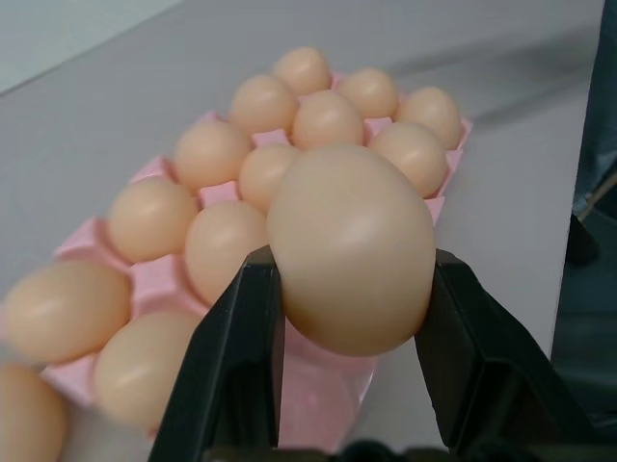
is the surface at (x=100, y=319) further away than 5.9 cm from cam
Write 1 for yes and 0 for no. 1
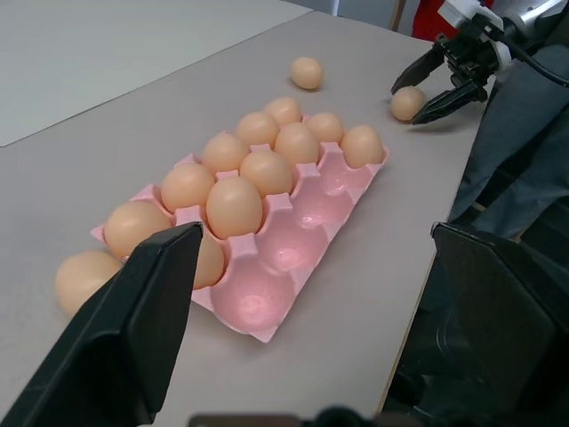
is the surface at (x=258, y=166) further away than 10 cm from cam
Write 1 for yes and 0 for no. 1
